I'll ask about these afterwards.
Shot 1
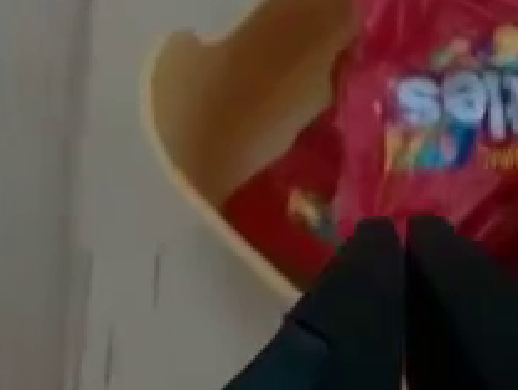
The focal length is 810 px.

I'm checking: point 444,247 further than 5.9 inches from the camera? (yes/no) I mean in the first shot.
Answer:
no
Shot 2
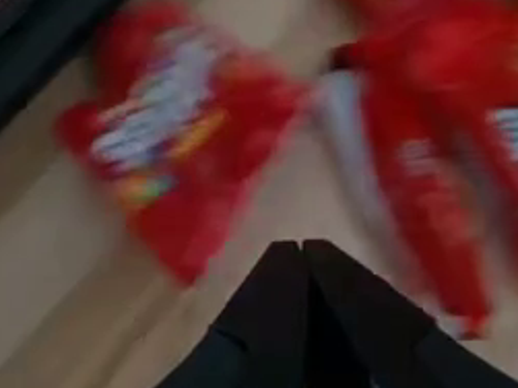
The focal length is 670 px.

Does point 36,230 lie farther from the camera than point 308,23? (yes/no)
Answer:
no
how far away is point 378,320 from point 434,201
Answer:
5 inches
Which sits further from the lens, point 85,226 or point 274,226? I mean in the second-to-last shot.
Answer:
point 85,226
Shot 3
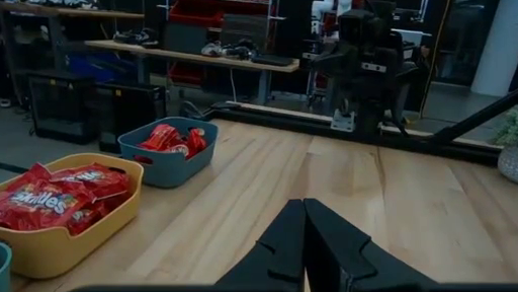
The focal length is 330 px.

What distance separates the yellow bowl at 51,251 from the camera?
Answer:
11 inches
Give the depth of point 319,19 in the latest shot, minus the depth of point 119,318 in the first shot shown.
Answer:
96 inches
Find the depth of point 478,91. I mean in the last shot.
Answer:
190 inches
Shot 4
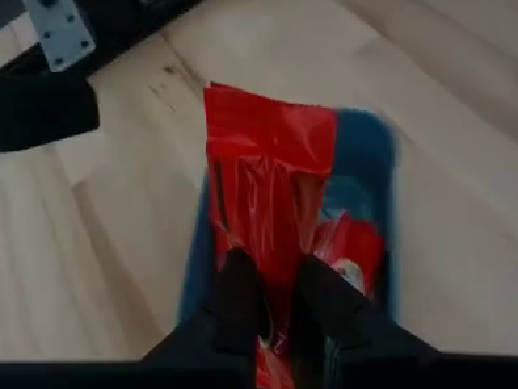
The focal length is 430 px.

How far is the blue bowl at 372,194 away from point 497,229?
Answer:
3 inches
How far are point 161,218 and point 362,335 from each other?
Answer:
10 inches
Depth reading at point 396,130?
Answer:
11 inches
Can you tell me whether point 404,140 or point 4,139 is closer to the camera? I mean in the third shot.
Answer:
point 404,140
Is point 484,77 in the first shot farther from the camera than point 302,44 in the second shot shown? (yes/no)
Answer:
no
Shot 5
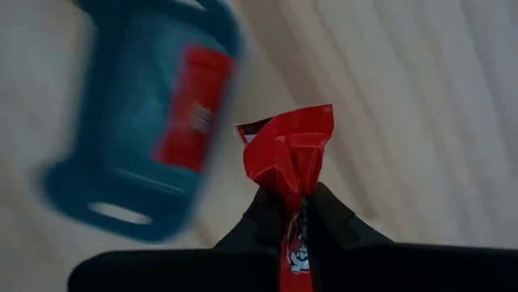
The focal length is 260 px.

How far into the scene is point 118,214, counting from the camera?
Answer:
9 inches
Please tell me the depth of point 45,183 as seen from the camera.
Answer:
9 inches
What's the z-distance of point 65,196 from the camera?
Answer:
9 inches
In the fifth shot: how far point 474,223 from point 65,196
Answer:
14 inches
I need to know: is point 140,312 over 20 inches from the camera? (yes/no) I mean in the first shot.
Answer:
no
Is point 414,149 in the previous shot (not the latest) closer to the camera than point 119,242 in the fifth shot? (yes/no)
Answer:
no
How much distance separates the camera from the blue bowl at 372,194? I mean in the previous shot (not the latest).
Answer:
11 inches
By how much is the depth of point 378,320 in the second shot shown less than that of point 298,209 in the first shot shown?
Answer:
4 inches
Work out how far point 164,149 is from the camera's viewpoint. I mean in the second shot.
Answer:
6 inches
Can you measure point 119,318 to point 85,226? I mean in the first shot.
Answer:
1 inch
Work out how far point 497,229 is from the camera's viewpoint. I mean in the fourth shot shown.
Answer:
10 inches
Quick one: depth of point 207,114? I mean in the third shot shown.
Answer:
31 inches
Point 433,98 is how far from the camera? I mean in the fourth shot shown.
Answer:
12 inches
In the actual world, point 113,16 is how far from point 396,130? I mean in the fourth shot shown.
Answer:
11 inches
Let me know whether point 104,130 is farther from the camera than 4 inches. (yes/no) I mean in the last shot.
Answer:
yes
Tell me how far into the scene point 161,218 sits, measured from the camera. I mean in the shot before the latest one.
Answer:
12 inches
